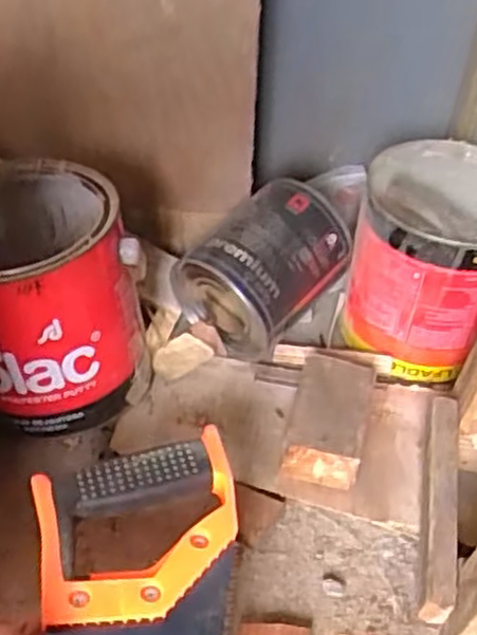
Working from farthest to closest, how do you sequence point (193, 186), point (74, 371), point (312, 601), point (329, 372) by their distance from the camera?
1. point (193, 186)
2. point (329, 372)
3. point (74, 371)
4. point (312, 601)

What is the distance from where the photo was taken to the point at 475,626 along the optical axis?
43.2cm

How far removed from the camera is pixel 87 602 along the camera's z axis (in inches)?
15.74

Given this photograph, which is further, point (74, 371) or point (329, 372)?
point (329, 372)

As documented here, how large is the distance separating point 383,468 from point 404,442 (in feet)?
0.113

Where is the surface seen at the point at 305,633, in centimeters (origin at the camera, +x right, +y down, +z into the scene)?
(4.4, 20.9, 48.3)

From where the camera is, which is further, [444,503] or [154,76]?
[154,76]

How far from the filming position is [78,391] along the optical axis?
57.4cm

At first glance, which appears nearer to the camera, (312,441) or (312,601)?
(312,601)

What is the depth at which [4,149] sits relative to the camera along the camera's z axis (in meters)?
0.687

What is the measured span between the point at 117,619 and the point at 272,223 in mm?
368

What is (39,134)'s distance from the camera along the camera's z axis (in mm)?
696

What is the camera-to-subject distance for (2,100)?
2.235 ft

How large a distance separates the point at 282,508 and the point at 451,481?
0.412ft

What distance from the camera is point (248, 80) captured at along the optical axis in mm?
677

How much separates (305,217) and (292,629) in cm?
34.3

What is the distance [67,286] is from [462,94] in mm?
477

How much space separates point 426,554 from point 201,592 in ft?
0.550

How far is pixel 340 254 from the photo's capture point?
0.685m

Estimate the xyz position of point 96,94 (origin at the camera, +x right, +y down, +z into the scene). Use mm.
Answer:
(-119, -185, 678)

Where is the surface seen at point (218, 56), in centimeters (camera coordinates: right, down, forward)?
(-1.6, -21.5, 67.1)

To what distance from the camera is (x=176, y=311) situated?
0.710m

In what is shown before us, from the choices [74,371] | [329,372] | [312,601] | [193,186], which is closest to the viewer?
[312,601]
